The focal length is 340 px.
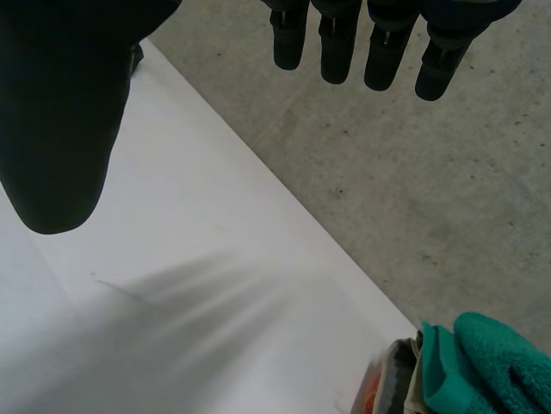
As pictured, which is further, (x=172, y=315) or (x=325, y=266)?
(x=325, y=266)

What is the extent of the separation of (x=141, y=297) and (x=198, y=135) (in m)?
0.377

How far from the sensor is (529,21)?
54.6 centimetres

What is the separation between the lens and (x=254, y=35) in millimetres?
743

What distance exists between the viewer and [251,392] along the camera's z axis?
0.247 metres

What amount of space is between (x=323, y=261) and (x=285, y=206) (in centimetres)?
13.0

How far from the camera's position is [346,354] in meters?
0.379

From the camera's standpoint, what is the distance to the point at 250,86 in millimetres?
754

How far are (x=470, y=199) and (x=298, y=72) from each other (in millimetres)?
413

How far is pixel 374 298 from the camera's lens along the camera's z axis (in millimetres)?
598

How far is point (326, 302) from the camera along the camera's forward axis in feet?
1.453

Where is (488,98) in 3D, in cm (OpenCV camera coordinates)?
(36.9, -18.0, 57.4)

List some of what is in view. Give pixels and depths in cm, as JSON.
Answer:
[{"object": "teal cloth", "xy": [492, 361], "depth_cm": 22.2}]

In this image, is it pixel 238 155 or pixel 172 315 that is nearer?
pixel 172 315

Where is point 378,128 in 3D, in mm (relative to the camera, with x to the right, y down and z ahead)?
(203, -144, 649)

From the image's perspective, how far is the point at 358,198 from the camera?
671mm

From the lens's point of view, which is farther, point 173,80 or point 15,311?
point 173,80

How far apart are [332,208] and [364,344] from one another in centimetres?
31.4
